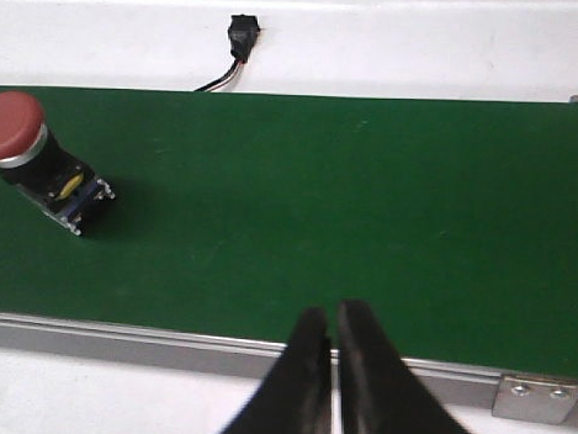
Operator: If the camera rolled a full turn around its lens axis, which side of the image would the red button near (1,127) be on, left or right? Answer in JSON.
Robot: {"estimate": "left"}
Operator: If I add a logo on one half, which half keeps it off the red button near (1,127), right or left? Answer in JSON.
Robot: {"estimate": "right"}
